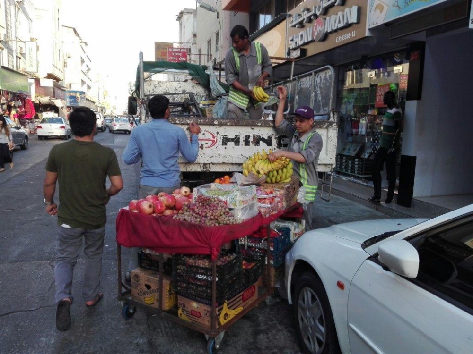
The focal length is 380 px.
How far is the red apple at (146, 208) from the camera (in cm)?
326.6
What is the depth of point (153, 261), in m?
3.441
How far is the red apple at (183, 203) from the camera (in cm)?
342.8
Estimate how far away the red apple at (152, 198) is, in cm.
342.8
